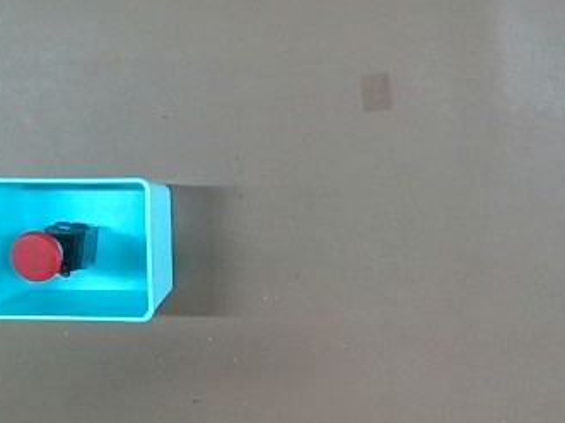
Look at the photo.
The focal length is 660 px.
What is the Euclidean distance between the blue bin at (x=125, y=283) and the red button at (x=38, y=253)?

Somewhere around 9.2 centimeters.

Tell me the width of the red button at (x=38, y=253) in the real world.

About 3.9 centimeters across.

ok so the red button at (x=38, y=253) and the blue bin at (x=125, y=283), which one is further away from the camera in this shot

The blue bin is deeper.

